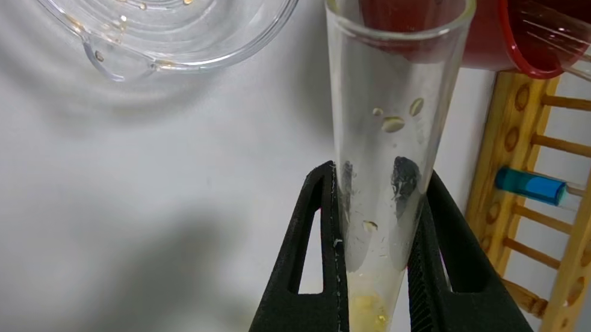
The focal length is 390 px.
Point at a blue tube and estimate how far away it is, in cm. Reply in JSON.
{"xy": [537, 187], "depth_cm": 27.5}
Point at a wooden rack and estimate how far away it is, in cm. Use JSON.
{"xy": [523, 101], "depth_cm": 28.8}
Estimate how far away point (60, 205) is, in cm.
14.8
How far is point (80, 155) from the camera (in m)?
0.147
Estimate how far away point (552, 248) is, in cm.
43.6
